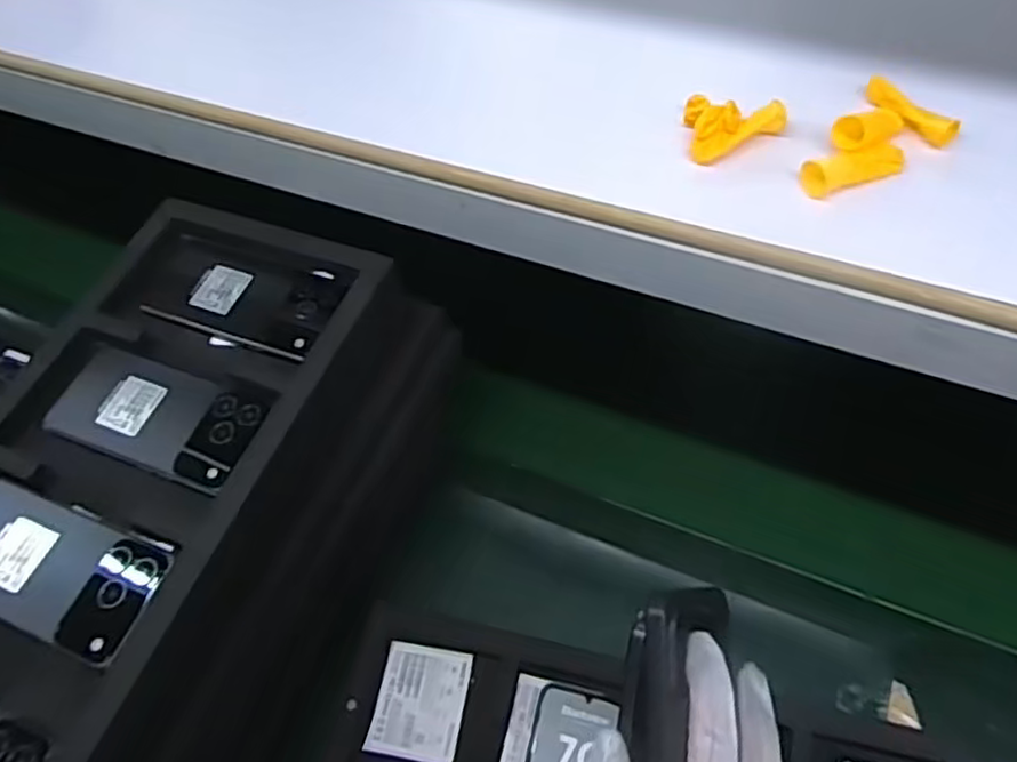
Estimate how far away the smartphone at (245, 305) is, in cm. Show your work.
Edges: (159, 266), (330, 318)
Real span across the view ≈ 13.9 cm
Apparent span = sqrt((330 - 159)^2 + (318 - 266)^2) = 179 px
Focal length ≈ 770 px
Depth = focal length * real span / apparent span = 770 * 13.9 / 179 = 59.8 cm
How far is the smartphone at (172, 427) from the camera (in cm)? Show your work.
Edges: (68, 385), (248, 445)
Real span across the view ≈ 13.4 cm
Apparent span = sqrt((248 - 68)^2 + (445 - 385)^2) = 190 px
Depth = focal length * real span / apparent span = 770 * 13.4 / 190 = 54.3 cm
